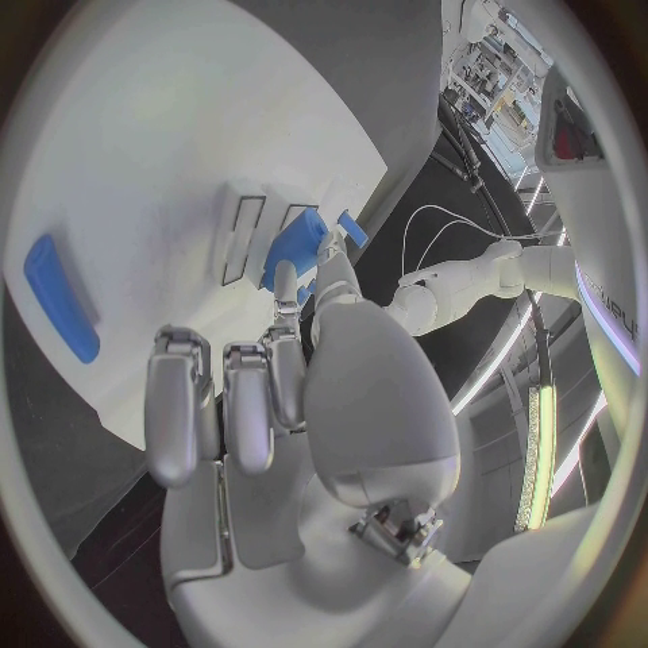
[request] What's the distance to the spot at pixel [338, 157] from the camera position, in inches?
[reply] ~5.2 inches
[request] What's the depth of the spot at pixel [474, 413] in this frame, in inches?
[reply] ~86.9 inches
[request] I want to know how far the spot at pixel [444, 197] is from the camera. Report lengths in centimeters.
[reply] ~52.3 centimeters
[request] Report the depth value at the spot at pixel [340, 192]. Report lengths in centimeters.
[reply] ~18.1 centimeters
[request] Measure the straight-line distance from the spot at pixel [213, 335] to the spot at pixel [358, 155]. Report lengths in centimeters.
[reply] ~20.7 centimeters
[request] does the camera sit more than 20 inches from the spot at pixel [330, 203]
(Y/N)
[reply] N
